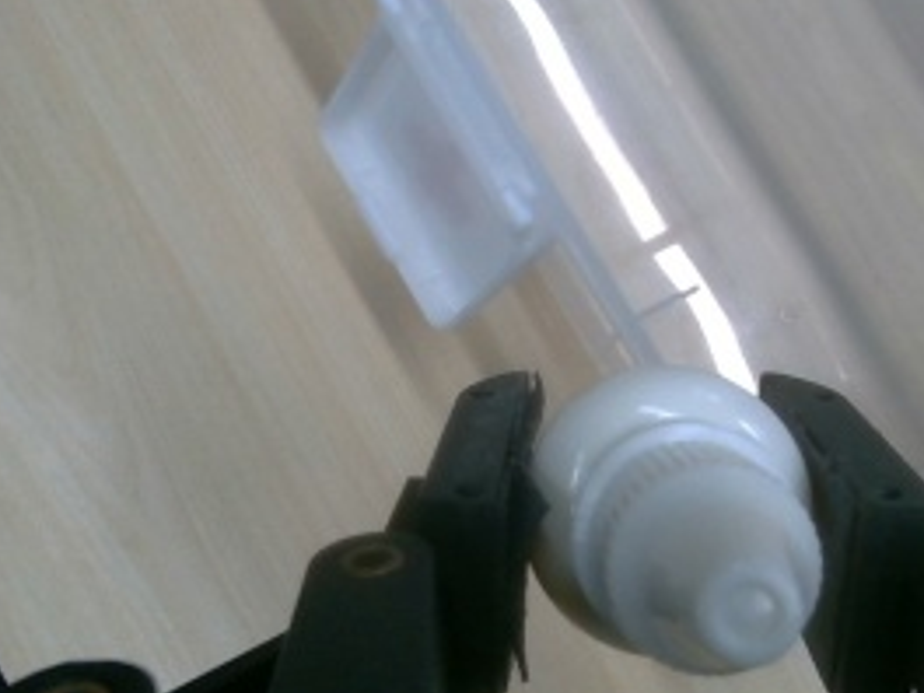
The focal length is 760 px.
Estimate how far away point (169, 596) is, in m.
0.24
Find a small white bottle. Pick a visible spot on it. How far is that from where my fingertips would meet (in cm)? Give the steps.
Where the fingertips would meet: at (632, 425), depth ≈ 11.2 cm
Small white bottle: at (677, 512), depth ≈ 6.9 cm
Forward = object depth - fingertip depth = 6.9 - 11.2 = -4.3 cm
Right of the fingertips ≈ 0.1 cm
Down from the fingertips ≈ 0.5 cm
Total distance = sqrt(forward^2 + right^2 + down^2) = sqrt((-4.3)^2 + 0.1^2 + 0.5^2) = 4.3 cm
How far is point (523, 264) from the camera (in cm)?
18.1
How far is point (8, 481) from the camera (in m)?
0.24
